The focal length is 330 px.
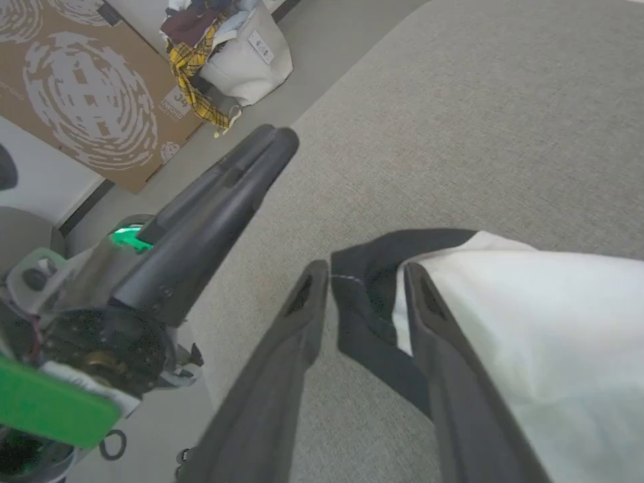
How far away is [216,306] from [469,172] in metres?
0.25

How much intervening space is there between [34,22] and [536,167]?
1.65 meters

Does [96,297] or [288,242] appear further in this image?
[288,242]

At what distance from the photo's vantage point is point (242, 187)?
128mm

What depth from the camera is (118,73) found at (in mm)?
1349

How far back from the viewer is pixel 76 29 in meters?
1.23

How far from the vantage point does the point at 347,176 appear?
292mm

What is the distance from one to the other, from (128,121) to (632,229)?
5.538ft

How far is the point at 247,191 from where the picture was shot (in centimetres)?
12.7

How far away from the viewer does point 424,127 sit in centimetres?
26.9

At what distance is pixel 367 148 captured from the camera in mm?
295

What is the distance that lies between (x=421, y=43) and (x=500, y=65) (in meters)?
0.11

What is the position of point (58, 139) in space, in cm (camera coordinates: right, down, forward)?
(-104.9, -40.9, 137.3)

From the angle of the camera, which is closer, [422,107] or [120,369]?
[120,369]

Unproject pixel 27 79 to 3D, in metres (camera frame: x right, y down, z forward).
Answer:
(-1.068, -0.588, 1.232)

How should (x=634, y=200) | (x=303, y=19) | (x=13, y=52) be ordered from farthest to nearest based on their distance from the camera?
(x=303, y=19), (x=13, y=52), (x=634, y=200)

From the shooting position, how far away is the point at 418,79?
1.011 ft

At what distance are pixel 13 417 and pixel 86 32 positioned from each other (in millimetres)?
1621

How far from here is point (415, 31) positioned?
36.3 cm

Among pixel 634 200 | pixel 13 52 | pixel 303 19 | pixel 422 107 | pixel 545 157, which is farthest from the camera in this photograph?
pixel 303 19

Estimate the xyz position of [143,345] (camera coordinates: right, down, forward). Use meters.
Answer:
(-0.062, 0.036, 0.120)

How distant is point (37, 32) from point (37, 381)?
63.76 inches

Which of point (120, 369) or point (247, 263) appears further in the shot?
point (247, 263)
